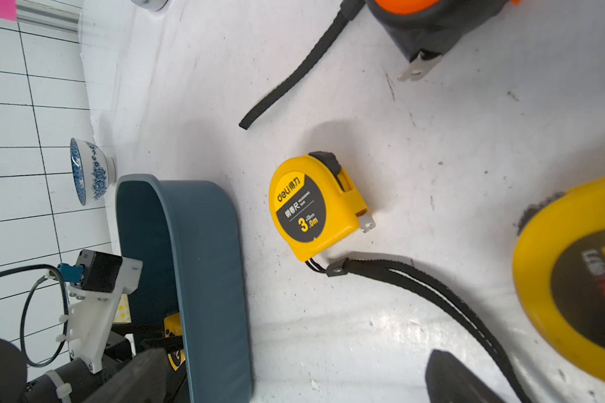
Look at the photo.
### In 3D, how far are the fingertips from the strap near (300, 73)?
My estimate: 155 mm.

